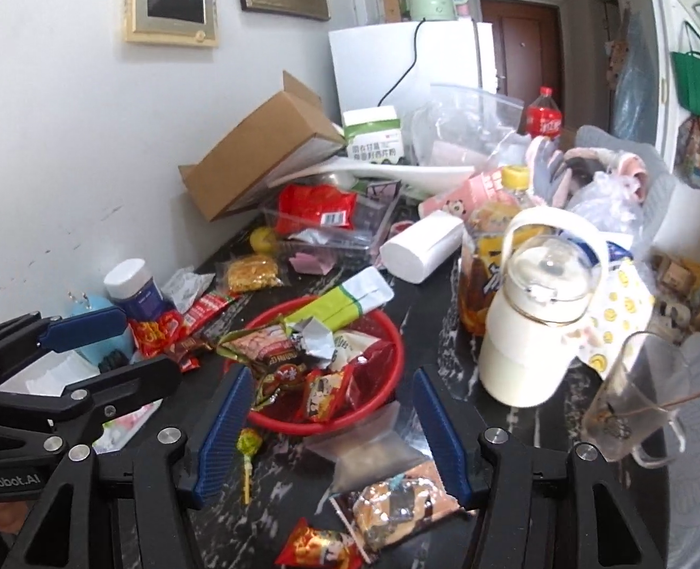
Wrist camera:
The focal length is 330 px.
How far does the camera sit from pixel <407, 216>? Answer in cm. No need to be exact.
64 cm
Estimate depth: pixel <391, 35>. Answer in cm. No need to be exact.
76 cm
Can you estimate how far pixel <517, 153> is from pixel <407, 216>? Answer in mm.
263 mm
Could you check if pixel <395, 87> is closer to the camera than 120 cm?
yes
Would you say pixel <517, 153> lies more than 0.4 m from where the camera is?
yes
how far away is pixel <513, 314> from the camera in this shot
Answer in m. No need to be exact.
0.25 m
